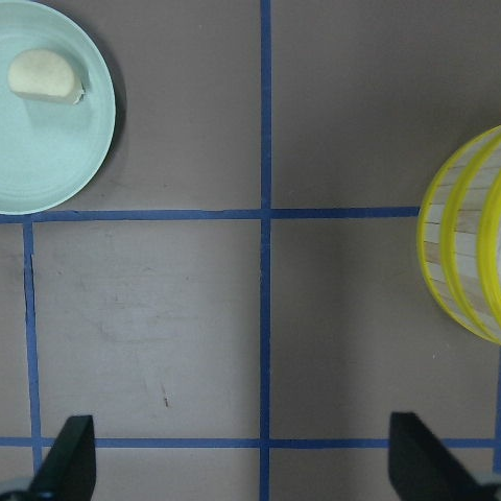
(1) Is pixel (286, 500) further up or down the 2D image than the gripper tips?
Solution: Down
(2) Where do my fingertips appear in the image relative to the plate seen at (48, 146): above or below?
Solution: Below
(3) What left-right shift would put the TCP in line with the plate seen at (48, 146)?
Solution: Left by 16.4 centimeters
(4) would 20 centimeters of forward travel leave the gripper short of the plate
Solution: Yep
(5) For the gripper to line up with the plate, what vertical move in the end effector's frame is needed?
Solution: Up by 12.8 centimeters
